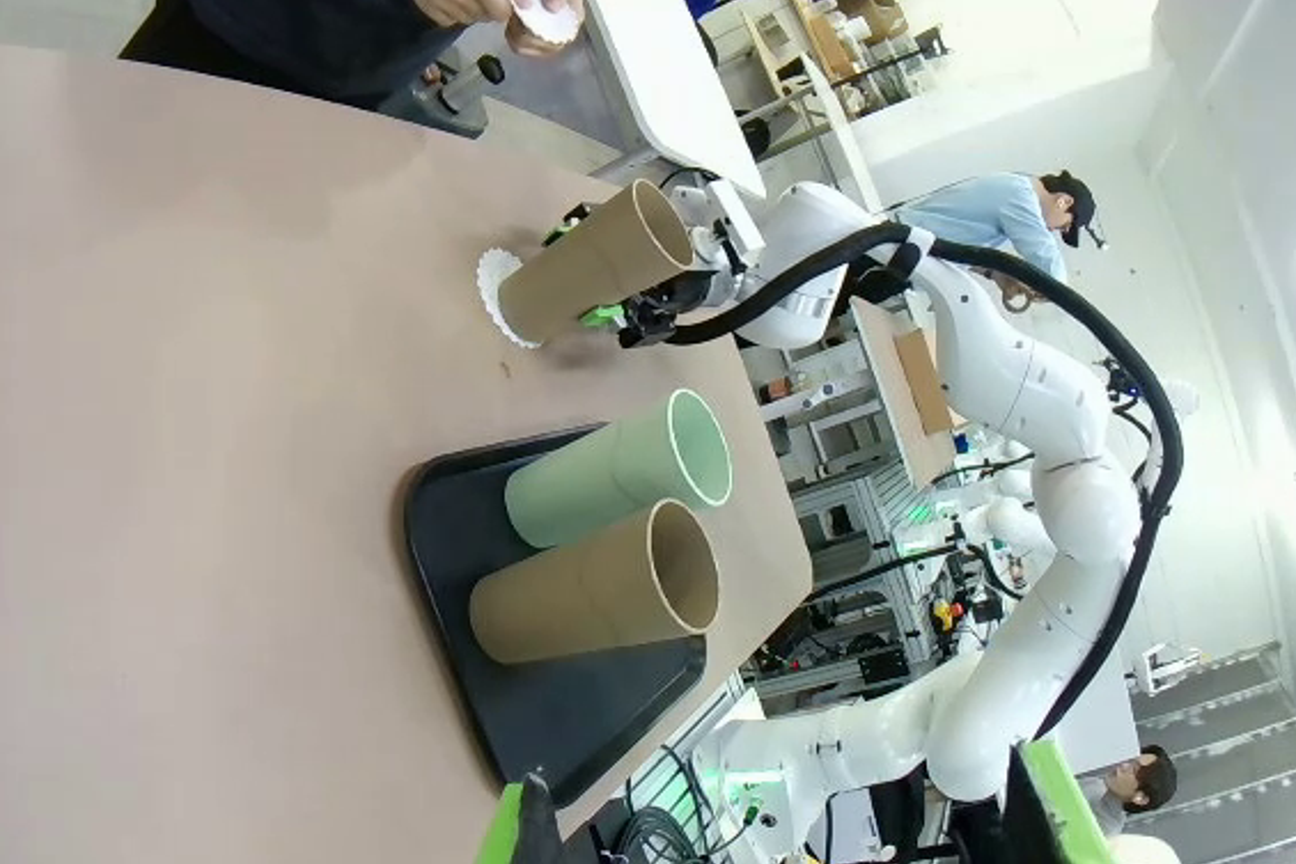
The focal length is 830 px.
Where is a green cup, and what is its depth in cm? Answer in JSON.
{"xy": [657, 454], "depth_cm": 55.7}
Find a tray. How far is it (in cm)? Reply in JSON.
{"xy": [558, 718], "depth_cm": 61.4}
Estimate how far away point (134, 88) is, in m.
0.37
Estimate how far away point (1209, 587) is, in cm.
527.7
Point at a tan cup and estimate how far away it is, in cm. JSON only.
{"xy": [641, 580], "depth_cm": 48.4}
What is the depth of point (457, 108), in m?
1.57
